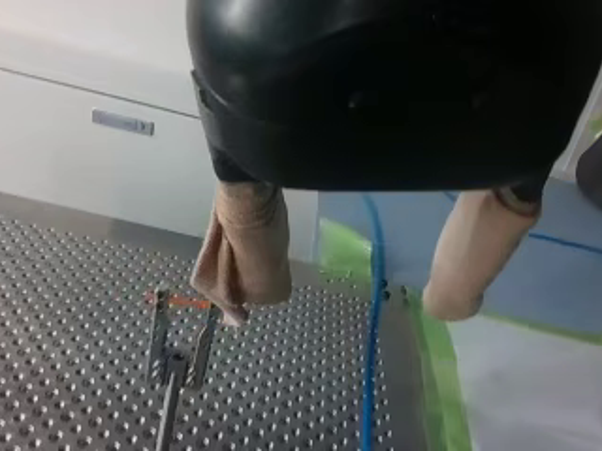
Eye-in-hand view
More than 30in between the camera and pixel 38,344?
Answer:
No.
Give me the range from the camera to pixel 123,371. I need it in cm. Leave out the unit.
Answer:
48.8
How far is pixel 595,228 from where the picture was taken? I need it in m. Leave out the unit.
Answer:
1.035
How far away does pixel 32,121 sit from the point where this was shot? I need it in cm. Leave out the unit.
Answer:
113.3
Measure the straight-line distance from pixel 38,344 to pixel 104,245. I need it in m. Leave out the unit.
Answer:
0.189
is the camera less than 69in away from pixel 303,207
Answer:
Yes.
